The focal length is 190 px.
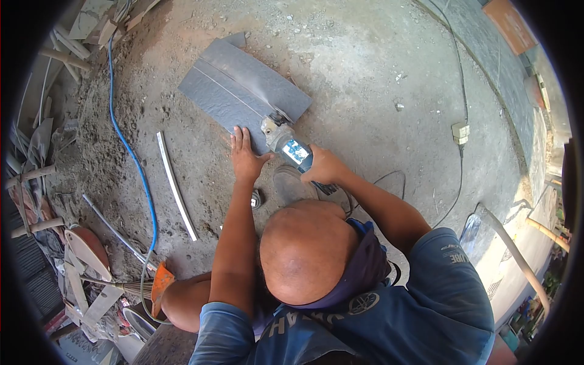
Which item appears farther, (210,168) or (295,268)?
(210,168)

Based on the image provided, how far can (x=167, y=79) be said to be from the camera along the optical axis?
56.9 centimetres

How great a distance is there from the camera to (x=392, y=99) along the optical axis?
20.38 inches

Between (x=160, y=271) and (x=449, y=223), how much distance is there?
53.71 inches

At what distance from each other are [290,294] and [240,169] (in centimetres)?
34.4

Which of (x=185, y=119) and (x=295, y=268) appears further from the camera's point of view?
(x=185, y=119)

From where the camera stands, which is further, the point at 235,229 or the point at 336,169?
the point at 336,169

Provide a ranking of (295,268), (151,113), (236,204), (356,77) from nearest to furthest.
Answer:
(295,268), (236,204), (356,77), (151,113)

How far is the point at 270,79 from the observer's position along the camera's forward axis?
1.538ft

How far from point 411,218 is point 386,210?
0.176 feet

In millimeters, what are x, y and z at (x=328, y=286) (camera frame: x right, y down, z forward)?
(38, 106, 175)

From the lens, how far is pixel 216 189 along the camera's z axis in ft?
2.164

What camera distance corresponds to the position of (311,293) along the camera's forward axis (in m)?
0.173

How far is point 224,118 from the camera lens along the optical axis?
50.2cm

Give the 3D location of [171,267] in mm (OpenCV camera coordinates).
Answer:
(-637, 427, 769)

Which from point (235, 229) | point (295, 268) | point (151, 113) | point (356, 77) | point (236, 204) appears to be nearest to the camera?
point (295, 268)

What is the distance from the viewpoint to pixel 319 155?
1.381 ft

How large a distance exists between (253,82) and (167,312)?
0.624 metres

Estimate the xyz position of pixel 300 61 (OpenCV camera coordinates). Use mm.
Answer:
(29, -404, 510)

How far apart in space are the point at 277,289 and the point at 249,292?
16.4 cm

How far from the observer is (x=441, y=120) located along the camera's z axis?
1.652 feet

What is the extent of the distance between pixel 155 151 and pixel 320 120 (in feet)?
2.300

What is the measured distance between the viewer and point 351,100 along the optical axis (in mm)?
532
